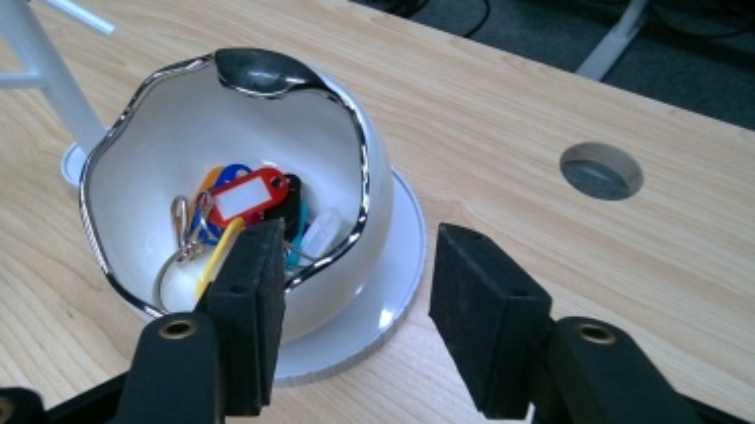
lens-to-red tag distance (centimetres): 23.7
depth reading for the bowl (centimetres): 23.2
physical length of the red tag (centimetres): 4.3
